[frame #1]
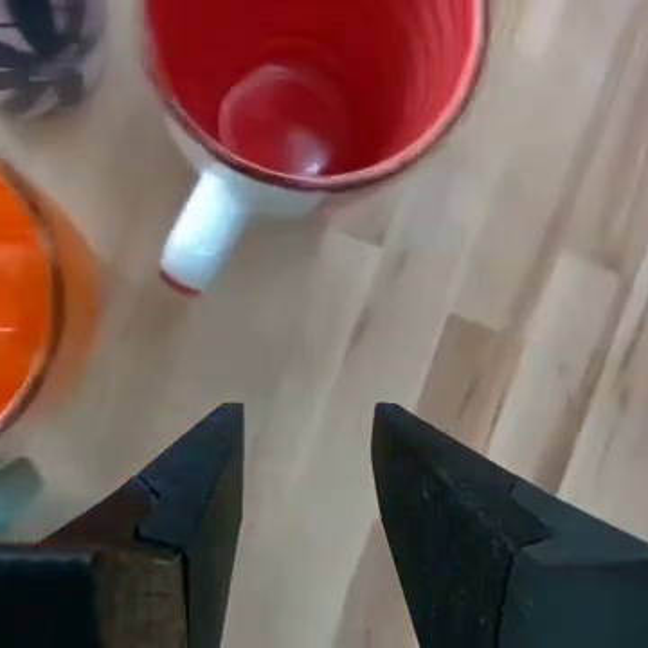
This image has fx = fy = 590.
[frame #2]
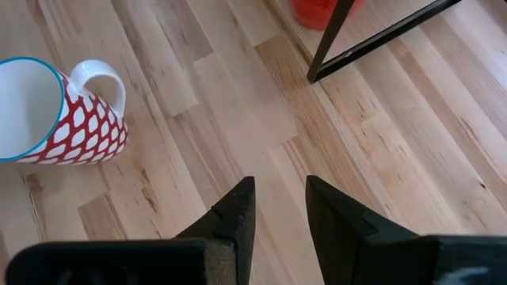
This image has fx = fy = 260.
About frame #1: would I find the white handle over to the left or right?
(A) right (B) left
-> B
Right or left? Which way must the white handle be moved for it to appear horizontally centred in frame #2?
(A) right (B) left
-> A
